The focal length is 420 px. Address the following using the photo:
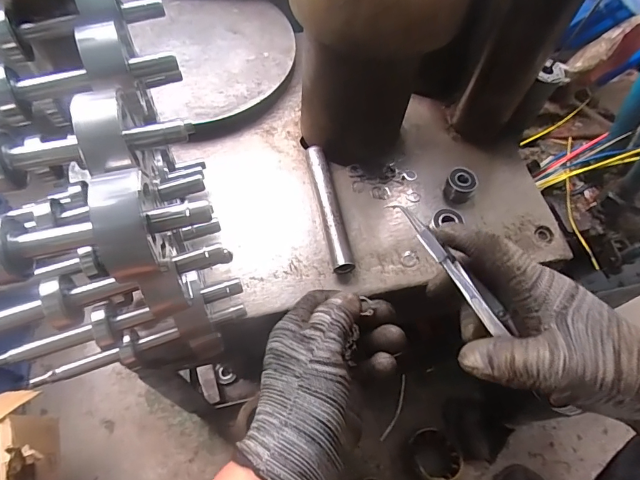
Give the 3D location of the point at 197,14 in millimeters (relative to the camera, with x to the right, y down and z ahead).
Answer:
(-155, -286, 537)

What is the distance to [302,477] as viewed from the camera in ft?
0.82

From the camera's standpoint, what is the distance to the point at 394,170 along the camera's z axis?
0.46 metres

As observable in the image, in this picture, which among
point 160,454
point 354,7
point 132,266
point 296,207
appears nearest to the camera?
point 132,266

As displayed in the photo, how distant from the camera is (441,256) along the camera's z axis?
11.64 inches

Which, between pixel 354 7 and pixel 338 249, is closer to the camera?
pixel 354 7

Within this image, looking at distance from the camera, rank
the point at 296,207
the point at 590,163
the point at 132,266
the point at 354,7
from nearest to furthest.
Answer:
the point at 132,266
the point at 354,7
the point at 296,207
the point at 590,163

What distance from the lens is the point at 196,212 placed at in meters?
0.21

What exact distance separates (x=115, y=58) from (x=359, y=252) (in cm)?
26.1

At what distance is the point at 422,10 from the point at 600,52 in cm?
44.9

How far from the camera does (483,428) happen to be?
2.496 ft

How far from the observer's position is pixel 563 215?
0.56 m

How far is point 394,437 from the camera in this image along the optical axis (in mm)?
733

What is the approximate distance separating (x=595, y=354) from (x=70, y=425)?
78.4 cm

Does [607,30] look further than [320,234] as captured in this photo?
Yes

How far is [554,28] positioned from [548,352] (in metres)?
0.30

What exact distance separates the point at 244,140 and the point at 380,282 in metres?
0.22

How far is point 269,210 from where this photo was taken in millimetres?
437

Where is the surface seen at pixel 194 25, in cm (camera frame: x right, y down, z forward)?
(-15.6, -26.6, 52.6)

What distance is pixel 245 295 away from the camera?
383 mm

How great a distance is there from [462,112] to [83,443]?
2.496ft

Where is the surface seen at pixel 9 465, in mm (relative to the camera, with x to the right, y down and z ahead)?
(-360, 261, 490)

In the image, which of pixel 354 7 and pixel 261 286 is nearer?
pixel 354 7
